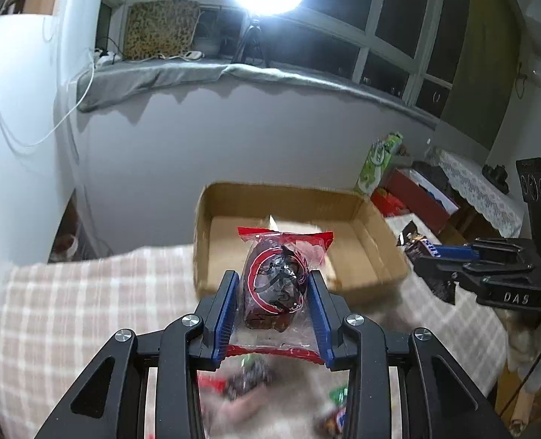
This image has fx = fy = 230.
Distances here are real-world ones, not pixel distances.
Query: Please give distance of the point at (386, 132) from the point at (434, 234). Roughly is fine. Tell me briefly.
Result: Somewhere around 47 centimetres.
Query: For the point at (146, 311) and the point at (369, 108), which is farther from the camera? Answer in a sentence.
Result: The point at (369, 108) is more distant.
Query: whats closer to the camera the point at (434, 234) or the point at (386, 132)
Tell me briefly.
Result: the point at (434, 234)
